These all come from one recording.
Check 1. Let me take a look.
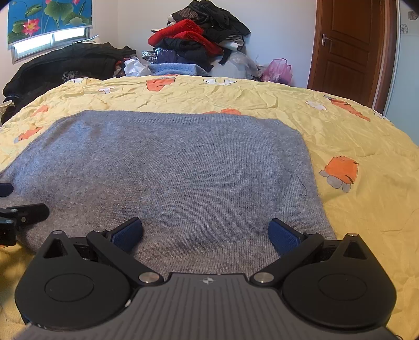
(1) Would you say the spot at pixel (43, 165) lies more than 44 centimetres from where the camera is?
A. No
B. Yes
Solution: A. No
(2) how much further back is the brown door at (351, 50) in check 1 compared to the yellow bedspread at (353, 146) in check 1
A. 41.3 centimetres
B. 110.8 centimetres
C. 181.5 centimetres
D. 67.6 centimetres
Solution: B. 110.8 centimetres
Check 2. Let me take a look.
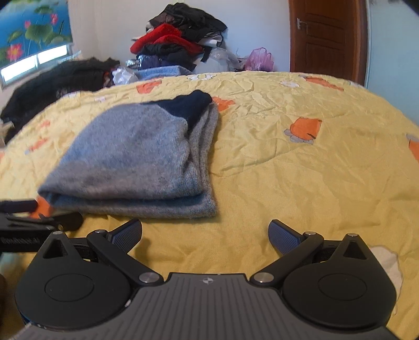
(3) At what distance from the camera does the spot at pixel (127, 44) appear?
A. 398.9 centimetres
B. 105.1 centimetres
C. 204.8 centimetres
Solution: C. 204.8 centimetres
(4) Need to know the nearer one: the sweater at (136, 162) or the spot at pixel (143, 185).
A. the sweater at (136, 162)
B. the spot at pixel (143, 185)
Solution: B. the spot at pixel (143, 185)
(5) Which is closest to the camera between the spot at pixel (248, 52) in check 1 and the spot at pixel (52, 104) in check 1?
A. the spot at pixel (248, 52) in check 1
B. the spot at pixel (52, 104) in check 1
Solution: B. the spot at pixel (52, 104) in check 1
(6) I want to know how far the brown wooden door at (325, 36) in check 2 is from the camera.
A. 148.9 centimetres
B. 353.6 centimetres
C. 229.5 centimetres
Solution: A. 148.9 centimetres
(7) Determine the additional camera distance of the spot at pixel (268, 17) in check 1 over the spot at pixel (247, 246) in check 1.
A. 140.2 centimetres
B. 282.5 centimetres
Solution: A. 140.2 centimetres
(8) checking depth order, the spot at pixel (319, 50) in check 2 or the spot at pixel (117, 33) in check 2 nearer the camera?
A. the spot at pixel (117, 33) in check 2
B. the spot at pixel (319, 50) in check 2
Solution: B. the spot at pixel (319, 50) in check 2
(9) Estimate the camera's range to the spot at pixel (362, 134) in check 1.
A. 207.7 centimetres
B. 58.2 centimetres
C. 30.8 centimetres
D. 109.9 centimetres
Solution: C. 30.8 centimetres
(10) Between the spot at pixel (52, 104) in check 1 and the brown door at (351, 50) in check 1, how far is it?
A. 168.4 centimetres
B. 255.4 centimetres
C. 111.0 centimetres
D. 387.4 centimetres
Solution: B. 255.4 centimetres
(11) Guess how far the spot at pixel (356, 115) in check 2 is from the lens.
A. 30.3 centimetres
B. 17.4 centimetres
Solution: A. 30.3 centimetres
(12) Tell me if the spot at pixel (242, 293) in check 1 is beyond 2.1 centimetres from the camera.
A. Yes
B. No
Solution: A. Yes
